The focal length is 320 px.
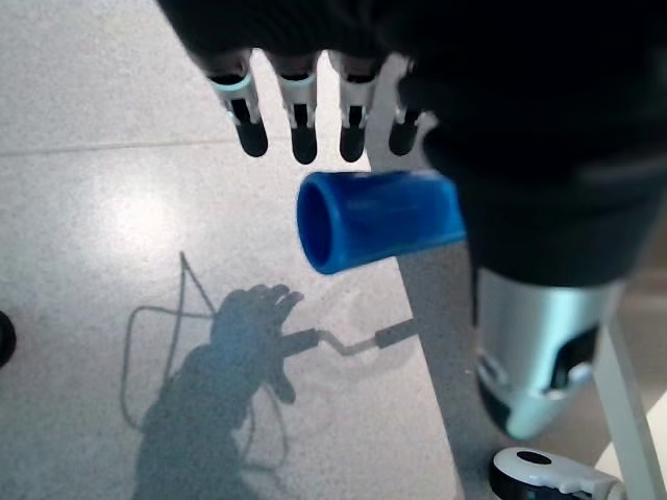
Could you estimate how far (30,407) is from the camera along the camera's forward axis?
0.279 metres

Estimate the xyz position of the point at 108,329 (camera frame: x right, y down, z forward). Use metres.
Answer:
(-0.222, 0.064, 0.314)

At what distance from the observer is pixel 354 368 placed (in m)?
0.407

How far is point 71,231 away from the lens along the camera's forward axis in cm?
31.7

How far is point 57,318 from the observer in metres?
0.299

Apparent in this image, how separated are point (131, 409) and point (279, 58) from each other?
33.8 centimetres

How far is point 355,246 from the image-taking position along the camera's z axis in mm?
118

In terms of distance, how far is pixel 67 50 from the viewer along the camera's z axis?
0.348 metres

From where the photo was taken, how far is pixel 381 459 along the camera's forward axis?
400 mm

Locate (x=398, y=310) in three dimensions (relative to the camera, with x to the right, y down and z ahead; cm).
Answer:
(8.0, 6.5, 44.6)

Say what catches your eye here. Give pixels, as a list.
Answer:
- white caster (551, 474)

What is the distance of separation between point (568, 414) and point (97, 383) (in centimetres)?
64.7

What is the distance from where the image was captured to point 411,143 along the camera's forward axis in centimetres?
17.9

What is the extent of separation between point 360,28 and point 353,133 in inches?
4.06

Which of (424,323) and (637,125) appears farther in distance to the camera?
(424,323)

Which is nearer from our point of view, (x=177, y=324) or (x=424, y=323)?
(x=177, y=324)

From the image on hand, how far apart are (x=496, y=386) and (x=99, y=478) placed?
14.36 inches

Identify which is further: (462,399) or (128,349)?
(462,399)
